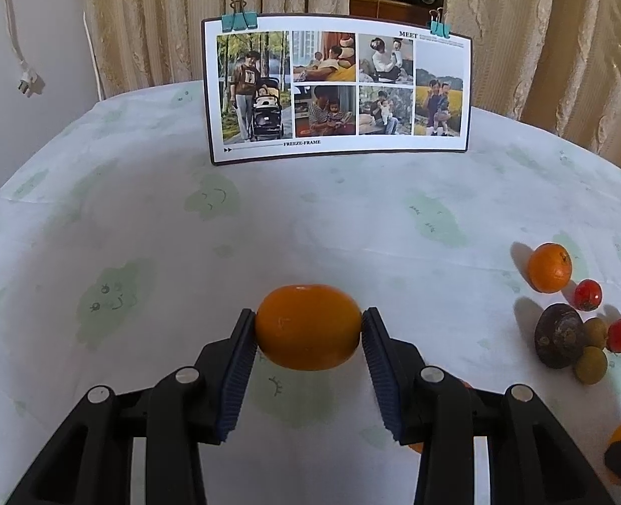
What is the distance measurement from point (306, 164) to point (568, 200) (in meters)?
0.33

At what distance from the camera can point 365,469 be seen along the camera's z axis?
0.387 ft

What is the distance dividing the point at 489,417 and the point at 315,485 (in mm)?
90

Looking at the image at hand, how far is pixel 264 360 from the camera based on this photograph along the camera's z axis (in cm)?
15.6

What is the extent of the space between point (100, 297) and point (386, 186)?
9.79 inches

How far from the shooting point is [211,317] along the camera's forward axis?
0.17 m

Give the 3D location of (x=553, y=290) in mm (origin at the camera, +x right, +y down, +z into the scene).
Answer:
(184, 31, 180)

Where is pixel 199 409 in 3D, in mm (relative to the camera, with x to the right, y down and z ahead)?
(-28, 40, 68)

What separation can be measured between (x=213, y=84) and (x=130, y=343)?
0.742 feet

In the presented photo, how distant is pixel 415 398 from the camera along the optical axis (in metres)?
0.07

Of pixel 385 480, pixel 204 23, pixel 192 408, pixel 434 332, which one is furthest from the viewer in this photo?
pixel 204 23

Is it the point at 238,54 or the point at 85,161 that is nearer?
the point at 238,54

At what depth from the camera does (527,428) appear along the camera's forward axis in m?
0.05

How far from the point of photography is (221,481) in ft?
0.36

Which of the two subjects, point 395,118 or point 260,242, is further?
point 395,118

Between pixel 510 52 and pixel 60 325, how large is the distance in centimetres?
78.1

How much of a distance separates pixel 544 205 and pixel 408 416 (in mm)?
322

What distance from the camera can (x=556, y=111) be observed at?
1.561ft

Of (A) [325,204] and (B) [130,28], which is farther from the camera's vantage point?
(B) [130,28]

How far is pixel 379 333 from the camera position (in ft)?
0.33

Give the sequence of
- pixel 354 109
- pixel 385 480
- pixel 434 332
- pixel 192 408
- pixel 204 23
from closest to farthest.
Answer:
pixel 192 408, pixel 385 480, pixel 434 332, pixel 204 23, pixel 354 109

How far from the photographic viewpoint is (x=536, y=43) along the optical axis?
0.37 metres

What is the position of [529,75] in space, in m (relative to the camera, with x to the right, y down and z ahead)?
(0.443, -0.347, 0.426)
